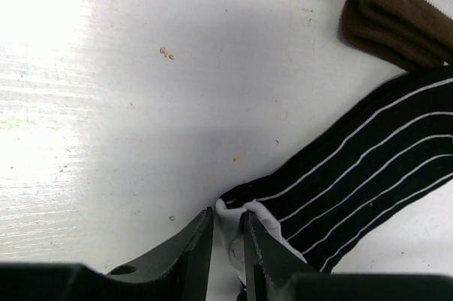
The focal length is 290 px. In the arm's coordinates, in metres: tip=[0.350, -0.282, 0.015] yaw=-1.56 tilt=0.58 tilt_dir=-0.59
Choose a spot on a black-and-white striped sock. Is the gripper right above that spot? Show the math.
Black-and-white striped sock: at (361, 173)
Where the gripper would land: (227, 216)
Gap right in the image ≈ 0.073 m
Gap up in the image ≈ 0.017 m
Image right, in the arm's axes = (cos(yaw), sin(yaw)) = (cos(-1.56), sin(-1.56)) = (0.011, -1.000)
Image up, in the arm's axes = (-sin(yaw), cos(yaw)) = (1.000, 0.011)
Move = gap right * image right + gap up * image up = 0.073 * (0.011, -1.000) + 0.017 * (1.000, 0.011) = (0.018, -0.073) m
Goal = tip + move = (0.350, -0.282) + (0.018, -0.073) = (0.368, -0.355) m
Length of the move = sqrt(0.018^2 + (-0.073)^2) = 0.075 m
Lined up (within 0.02 m)? 0.075 >= 0.02, so no
